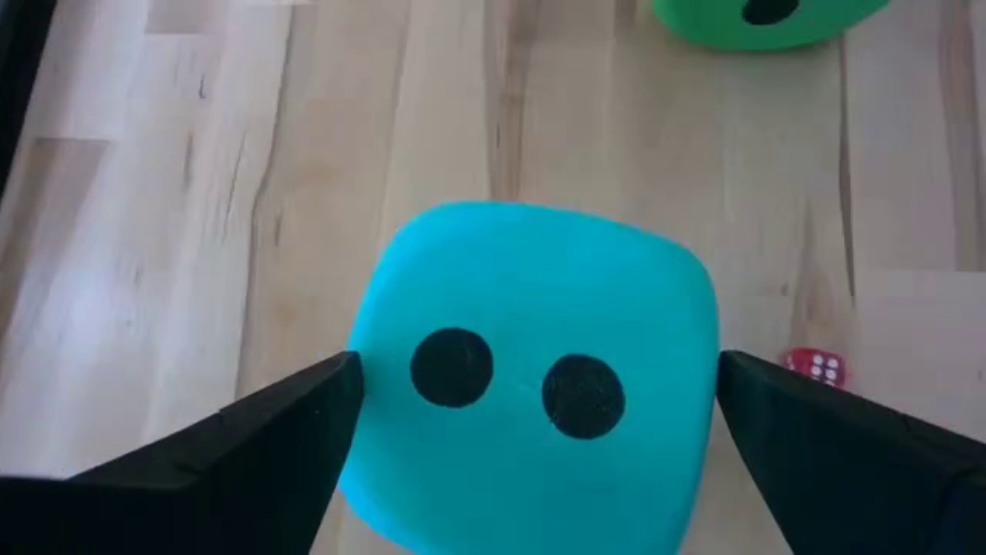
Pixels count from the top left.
Input: Side offset from my fingertips to the teal die near (x=535, y=338)? [millimetres] Roughly is fine. Return JSON. Count right as positive.
Output: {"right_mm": -2}
Input: Seen from my wrist camera, is the teal die near (x=535, y=338) above or below my line, and how far? [millimetres] Roughly is fine. Return JSON. Positive means up.
Output: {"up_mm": 7}
